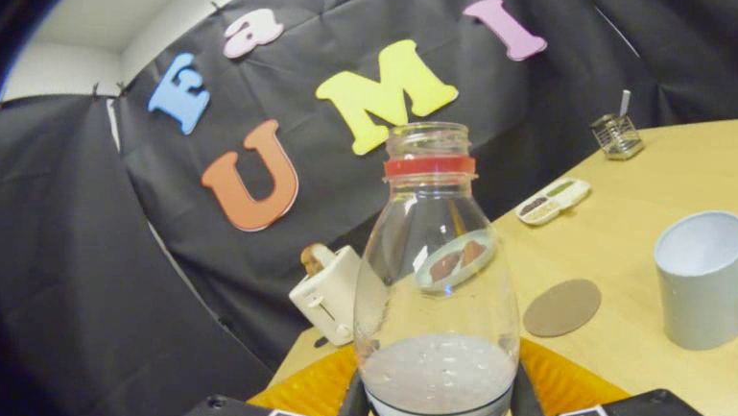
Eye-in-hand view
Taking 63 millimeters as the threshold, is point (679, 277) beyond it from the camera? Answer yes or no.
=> yes
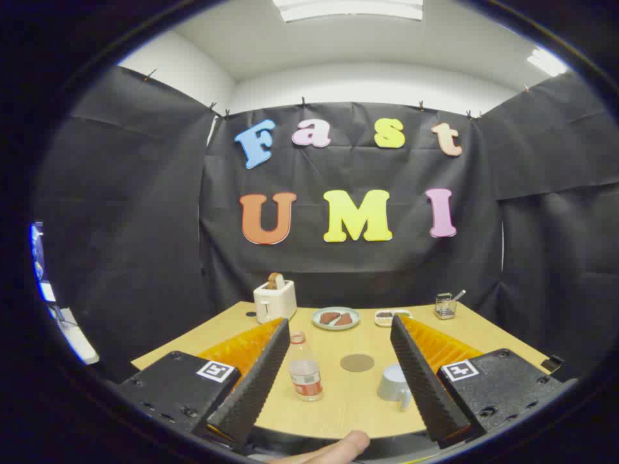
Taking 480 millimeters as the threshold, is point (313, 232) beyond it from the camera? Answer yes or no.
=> yes
